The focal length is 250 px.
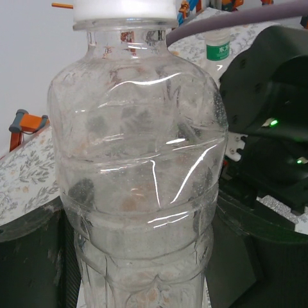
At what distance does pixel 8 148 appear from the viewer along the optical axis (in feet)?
2.05

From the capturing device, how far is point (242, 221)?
0.09 m

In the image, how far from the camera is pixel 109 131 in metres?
0.07

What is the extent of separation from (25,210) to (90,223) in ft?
1.62

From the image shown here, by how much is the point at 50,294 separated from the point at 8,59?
58.2 cm

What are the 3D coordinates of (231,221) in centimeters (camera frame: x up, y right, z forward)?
(-2.3, 2.6, 8.7)

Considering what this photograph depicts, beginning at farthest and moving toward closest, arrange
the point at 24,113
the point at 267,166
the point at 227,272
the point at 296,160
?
the point at 24,113, the point at 267,166, the point at 296,160, the point at 227,272

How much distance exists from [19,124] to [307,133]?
629 millimetres

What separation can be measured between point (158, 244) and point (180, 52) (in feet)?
2.35

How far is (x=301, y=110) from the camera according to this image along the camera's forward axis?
163mm

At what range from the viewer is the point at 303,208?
25.4 cm

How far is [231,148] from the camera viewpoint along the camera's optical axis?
267 millimetres

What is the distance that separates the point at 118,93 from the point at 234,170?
21.3cm

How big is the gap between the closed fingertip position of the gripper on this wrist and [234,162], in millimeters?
139

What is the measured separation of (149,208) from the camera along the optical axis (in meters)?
0.07

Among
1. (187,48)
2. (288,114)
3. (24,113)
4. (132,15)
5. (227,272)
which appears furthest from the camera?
(187,48)

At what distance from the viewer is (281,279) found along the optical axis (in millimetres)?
57

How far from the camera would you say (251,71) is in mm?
166

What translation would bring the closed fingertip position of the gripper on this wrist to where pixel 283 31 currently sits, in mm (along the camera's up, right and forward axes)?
(92, 84, 4)

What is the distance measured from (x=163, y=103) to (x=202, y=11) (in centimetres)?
93.7

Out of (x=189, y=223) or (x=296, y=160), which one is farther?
(x=296, y=160)

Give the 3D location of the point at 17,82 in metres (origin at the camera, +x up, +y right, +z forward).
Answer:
(0.166, -0.318, 0.563)

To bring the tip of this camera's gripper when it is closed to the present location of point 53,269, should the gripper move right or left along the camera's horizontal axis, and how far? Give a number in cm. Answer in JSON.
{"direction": "left", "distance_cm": 2.9}

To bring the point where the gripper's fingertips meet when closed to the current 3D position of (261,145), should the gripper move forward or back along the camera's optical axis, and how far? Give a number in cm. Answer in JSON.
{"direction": "forward", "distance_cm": 9.8}

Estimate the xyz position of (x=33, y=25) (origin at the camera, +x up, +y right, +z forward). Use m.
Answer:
(0.280, -0.263, 0.527)

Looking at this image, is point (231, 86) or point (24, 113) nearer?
point (231, 86)
